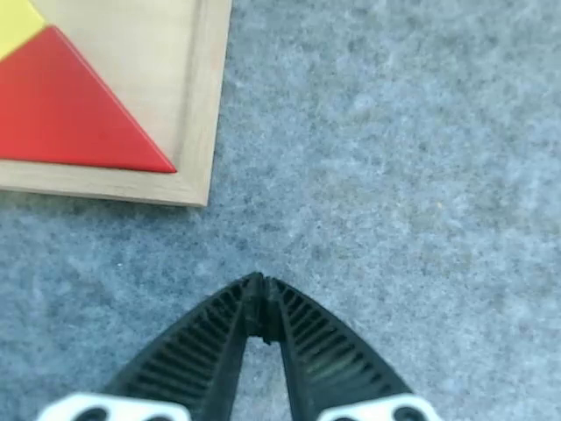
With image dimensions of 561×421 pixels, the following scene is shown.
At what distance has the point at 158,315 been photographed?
0.133 metres

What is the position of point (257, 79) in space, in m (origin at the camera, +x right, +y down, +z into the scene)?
(-0.013, -0.049, 0.147)

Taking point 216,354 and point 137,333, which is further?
point 137,333

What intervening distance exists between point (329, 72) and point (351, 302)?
8.4 centimetres

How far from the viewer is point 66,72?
134mm

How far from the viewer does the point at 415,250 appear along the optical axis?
140 millimetres

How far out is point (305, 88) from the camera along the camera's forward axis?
0.147 meters

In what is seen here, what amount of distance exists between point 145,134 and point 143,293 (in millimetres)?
54

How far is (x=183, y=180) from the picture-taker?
13.3cm

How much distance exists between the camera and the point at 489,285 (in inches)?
5.46

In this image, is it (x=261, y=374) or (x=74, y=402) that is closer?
(x=74, y=402)

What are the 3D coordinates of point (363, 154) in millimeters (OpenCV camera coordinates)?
(26, -20, 144)

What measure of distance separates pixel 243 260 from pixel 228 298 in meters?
0.026

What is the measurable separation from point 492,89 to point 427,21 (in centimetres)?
3.6

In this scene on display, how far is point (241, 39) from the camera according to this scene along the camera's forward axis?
14.9 centimetres

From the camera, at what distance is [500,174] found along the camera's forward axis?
0.144 meters

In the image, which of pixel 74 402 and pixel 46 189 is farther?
pixel 46 189

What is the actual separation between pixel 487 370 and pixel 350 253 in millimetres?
60

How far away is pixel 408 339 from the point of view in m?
0.135

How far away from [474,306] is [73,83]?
15.7 cm

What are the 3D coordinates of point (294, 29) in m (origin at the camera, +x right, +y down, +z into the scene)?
(0.001, -0.069, 0.150)
